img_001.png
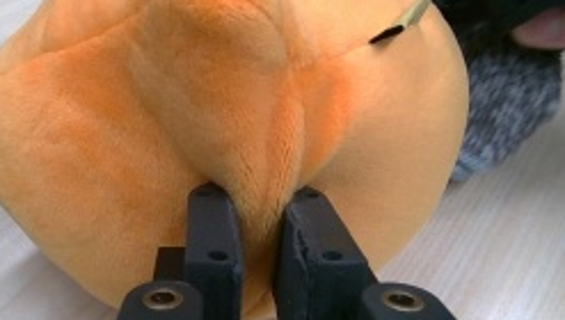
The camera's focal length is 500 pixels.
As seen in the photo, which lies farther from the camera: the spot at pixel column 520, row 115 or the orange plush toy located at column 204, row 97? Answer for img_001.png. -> the spot at pixel column 520, row 115
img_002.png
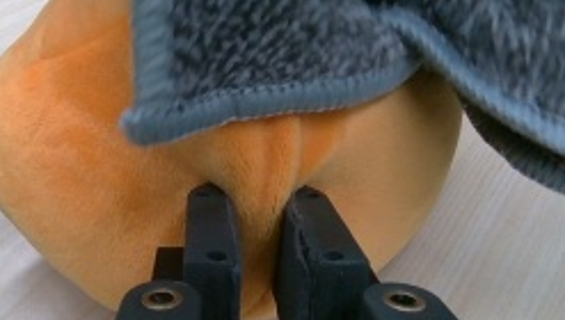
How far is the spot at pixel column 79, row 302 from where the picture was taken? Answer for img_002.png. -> 16 centimeters
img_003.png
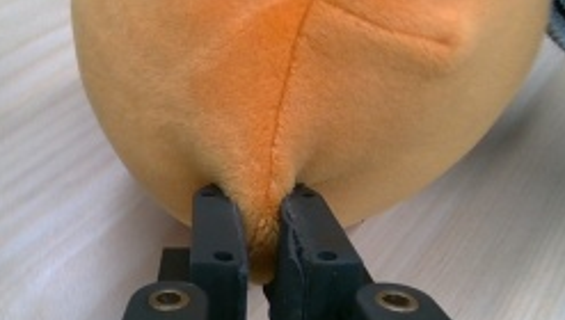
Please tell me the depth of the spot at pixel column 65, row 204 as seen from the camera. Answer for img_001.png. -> 11 centimeters
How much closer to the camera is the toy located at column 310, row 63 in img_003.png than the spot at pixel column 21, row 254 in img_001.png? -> 8 centimeters
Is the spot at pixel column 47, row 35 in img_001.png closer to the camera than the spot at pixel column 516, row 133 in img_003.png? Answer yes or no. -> yes
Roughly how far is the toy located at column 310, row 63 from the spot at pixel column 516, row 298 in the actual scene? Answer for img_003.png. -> 13 centimeters
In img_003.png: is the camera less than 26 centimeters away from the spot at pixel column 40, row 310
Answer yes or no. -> yes
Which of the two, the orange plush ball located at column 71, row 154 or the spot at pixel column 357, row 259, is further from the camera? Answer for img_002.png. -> the orange plush ball located at column 71, row 154
